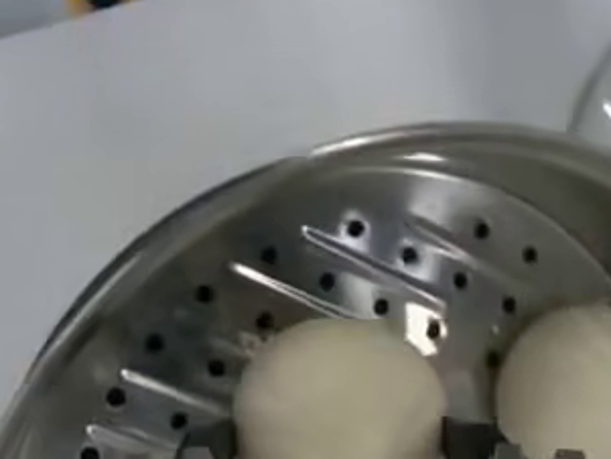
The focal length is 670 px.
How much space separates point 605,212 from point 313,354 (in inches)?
4.97

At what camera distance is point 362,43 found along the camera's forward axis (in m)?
0.42

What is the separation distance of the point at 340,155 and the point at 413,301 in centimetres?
10.2

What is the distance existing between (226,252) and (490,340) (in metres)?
0.12

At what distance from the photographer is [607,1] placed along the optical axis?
46.6 cm

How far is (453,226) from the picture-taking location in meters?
0.27

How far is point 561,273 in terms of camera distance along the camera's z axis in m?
0.28

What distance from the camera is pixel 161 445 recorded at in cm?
23.8

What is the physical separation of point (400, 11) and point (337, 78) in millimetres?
60

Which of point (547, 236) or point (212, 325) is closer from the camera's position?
point (212, 325)

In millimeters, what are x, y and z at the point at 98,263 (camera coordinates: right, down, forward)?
(-116, 19, 376)

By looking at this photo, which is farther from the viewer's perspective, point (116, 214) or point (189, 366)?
point (116, 214)

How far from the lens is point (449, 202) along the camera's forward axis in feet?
0.87

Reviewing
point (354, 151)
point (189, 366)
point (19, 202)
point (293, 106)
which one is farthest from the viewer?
point (293, 106)

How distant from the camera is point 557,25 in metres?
0.46

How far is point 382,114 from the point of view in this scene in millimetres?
422

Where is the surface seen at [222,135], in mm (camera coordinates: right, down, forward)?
(-48, -54, 396)

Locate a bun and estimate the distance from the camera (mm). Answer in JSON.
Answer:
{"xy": [342, 403], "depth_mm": 222}
